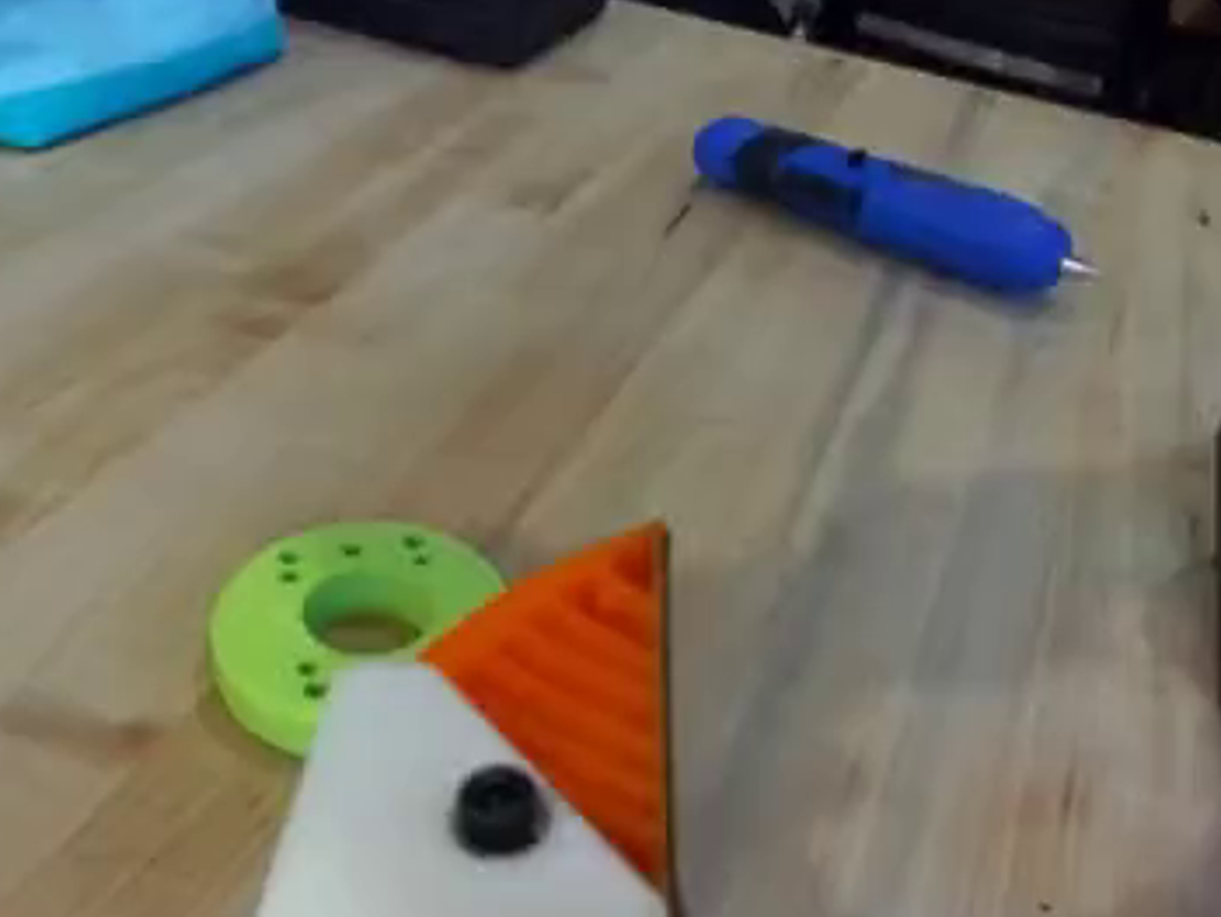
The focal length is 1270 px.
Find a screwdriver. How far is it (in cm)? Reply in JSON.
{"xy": [940, 221], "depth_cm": 62.3}
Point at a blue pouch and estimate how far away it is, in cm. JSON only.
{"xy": [102, 8], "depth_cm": 64.9}
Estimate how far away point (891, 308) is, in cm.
61.4
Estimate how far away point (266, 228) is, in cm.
59.6
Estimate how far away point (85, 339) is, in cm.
50.3
